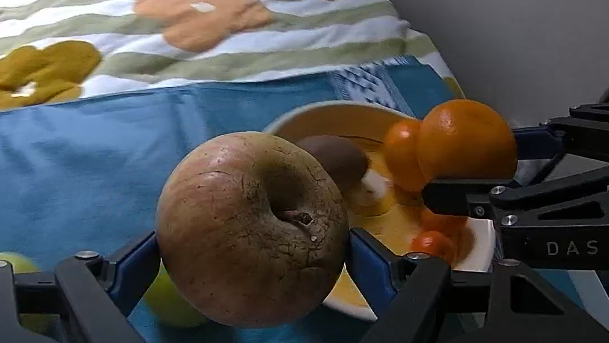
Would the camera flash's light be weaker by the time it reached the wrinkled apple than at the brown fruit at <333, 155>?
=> No
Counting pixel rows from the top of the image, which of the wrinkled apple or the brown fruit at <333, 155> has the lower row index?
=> The brown fruit
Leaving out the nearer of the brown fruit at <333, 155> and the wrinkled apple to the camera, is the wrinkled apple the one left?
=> No
